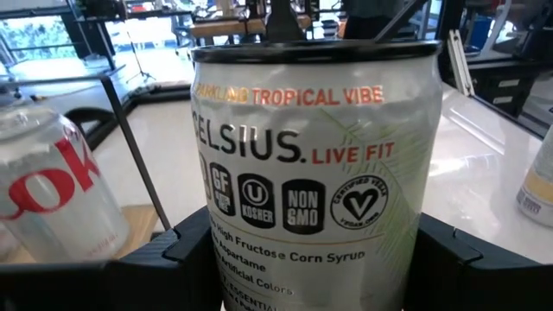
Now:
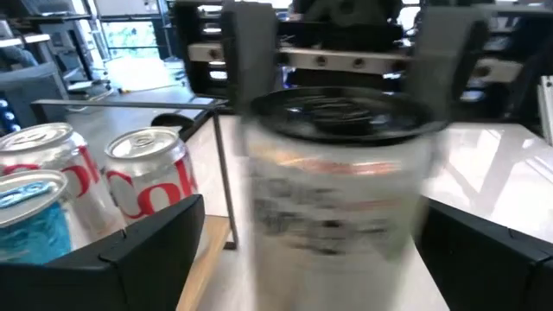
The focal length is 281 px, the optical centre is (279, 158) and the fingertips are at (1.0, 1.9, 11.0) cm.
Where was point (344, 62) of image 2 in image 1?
out of view
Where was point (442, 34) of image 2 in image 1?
out of view
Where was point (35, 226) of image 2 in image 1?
out of view
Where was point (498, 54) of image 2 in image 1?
out of view
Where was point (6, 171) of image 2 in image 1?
out of view
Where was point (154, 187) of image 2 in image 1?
[30, 175]
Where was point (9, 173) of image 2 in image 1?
out of view
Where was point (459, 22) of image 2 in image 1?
out of view
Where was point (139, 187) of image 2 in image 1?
[9, 177]
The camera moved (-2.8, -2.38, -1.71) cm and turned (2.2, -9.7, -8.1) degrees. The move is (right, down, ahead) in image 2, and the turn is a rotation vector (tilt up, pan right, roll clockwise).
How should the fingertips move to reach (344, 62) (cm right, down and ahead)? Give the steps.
In image 1: out of view, so can't triangulate
Depth ≈ 14.9 cm
Right of the camera = (x − centre x) × depth ÷ focal length = (344 − 279) × 14.9 ÷ 281 = 3.4 cm
Down from the camera = (y − centre y) × depth ÷ focal length = (62 − 158) × 14.9 ÷ 281 = -5.1 cm
From the fingertips = (right, down, depth) − fingertips = (3.4, -5.1, 14.9) − (1.0, 1.9, 11.0) = (2.4, -7.0, 3.9) cm
Is that point where the fingertips would close? no
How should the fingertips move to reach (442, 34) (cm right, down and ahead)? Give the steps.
In image 1: out of view, so can't triangulate
Depth ≈ 11.4 cm
Right of the camera = (x − centre x) × depth ÷ focal length = (442 − 279) × 11.4 ÷ 281 = 6.6 cm
Down from the camera = (y − centre y) × depth ÷ focal length = (34 − 158) × 11.4 ÷ 281 = -5.0 cm
From the fingertips = (right, down, depth) − fingertips = (6.6, -5.0, 11.4) − (1.0, 1.9, 11.0) = (5.6, -6.9, 0.4) cm
Is that point where the fingertips would close? no
